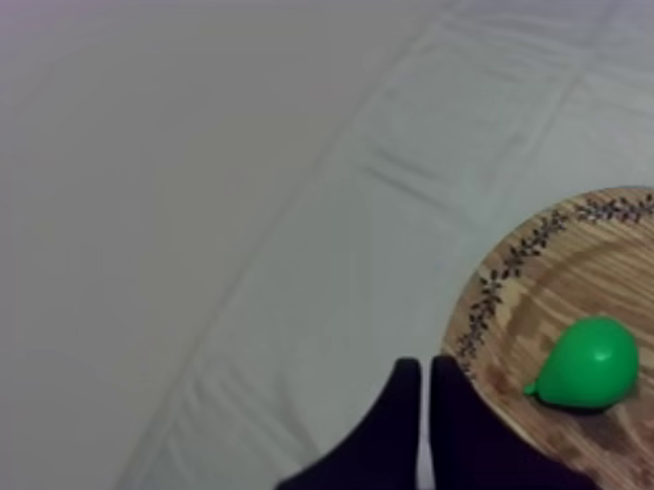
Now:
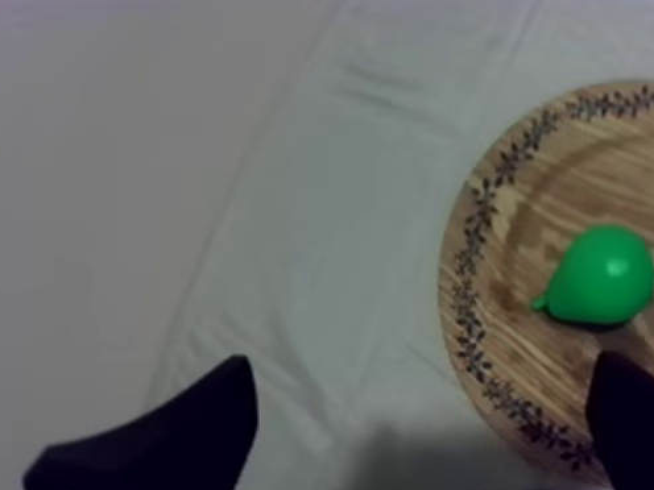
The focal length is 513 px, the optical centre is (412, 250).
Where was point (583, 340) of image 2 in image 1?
[567, 426]
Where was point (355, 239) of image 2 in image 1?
[365, 312]
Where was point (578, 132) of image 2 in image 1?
[583, 233]
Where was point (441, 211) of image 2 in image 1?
[448, 295]
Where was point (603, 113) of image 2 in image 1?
[608, 217]
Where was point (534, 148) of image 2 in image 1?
[542, 245]
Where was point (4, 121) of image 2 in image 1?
[52, 150]
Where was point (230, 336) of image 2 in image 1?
[235, 387]
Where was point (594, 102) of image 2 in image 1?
[601, 206]
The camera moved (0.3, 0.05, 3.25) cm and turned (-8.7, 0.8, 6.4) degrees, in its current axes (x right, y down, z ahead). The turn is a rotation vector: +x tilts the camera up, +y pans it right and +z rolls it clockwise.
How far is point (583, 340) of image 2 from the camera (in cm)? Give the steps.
In image 1: (567, 426)
Lens distortion: too large to triangulate
Depth by eye ≈ 37.6 cm
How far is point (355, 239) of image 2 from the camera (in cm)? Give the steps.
In image 1: (365, 312)
Lens distortion: small
Without the rotation = (365, 312) rotated by (8.7, -0.8, -6.4) degrees = (361, 239)
Parallax in x = 361 - 355 = 6 px, too small to triangulate
Depth by eye ≈ 48.0 cm
